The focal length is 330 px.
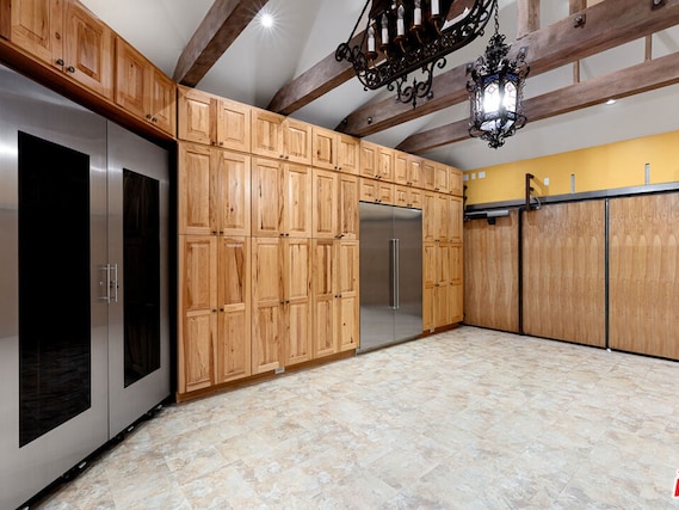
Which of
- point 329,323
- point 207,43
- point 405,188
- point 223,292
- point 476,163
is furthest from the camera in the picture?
point 476,163

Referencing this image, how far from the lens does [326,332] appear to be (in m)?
4.00

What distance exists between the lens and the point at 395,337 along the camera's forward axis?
4749mm

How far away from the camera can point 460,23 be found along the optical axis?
1596mm

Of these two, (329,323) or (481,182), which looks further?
(481,182)

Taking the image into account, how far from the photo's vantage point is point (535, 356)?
422 centimetres

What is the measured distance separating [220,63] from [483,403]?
4.06 m

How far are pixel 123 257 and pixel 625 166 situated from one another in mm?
5796

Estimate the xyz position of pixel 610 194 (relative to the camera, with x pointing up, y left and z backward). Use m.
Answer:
(0.82, -3.65, -4.39)

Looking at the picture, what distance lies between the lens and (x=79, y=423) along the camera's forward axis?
2.08m

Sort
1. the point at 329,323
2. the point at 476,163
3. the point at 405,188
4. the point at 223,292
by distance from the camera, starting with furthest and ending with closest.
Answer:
the point at 476,163 > the point at 405,188 > the point at 329,323 > the point at 223,292

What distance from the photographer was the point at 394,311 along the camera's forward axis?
15.5 feet

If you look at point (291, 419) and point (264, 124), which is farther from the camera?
point (264, 124)

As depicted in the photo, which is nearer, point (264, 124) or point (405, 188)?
point (264, 124)

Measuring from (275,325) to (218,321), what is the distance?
0.61 m

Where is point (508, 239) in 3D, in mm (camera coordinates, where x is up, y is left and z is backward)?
(256, -2788, -5409)

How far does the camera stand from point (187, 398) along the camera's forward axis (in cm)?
306

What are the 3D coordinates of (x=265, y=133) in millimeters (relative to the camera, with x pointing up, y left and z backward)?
(1266, 766, -3493)

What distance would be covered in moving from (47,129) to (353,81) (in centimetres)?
308

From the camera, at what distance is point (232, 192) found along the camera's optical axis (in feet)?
10.7

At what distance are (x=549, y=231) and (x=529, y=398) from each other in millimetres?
2966

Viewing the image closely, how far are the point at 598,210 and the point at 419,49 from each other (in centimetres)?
423

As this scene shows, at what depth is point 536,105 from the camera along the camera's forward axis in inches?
153
